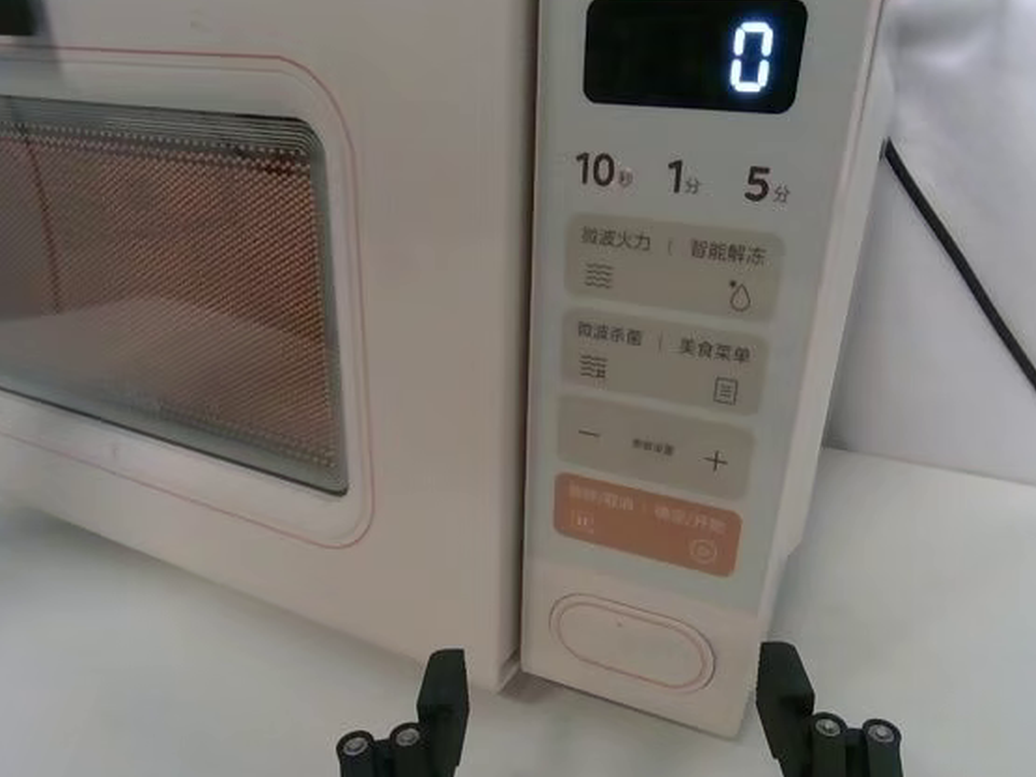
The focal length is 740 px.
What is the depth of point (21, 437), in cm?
34.5
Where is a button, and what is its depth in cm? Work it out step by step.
Position in the image: (622, 639)
Endpoints: (552, 617), (714, 668)
Apparent size = √((714 - 552)² + (668 - 617)²) = 170 px
True size ≈ 5.7 cm
Distance = focal length · true size / apparent size = 740 · 5.7 / 170 = 24.8 cm
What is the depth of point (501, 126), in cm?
19.8
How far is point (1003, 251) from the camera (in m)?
0.420
